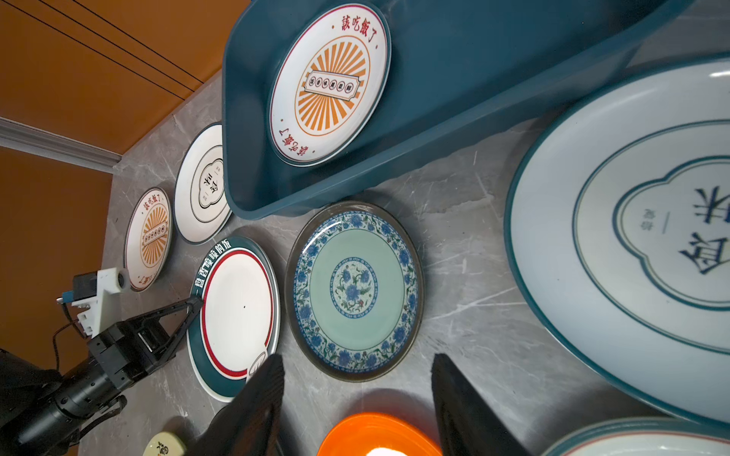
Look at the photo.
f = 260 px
Input: In terms of depth, which comes first from the camera: pixel (552,324) or the orange plate at (375,434)? Format: JSON
Output: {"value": "pixel (552,324)"}
Input: The flowered plate at (354,290) closer than 20 cm to the lens? Format: JSON
Output: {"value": false}
Input: Farther one, pixel (388,240) or pixel (176,132)? Format: JSON
Output: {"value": "pixel (176,132)"}
Input: Camera-to-pixel (654,186) range in centimetres? Format: JSON
Output: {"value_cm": 15.3}
Input: Can you tell how far pixel (70,345) is from the camera in centimetres? Format: JSON
Output: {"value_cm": 55.6}
Input: Which has the larger distance to the camera, pixel (561,255) or pixel (357,87)? Format: JSON
Output: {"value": "pixel (357,87)"}
Input: Checking: how far is the orange plate at (375,434) from the flowered plate at (354,290) in centimetres? Format: JSON
Output: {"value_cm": 10.9}
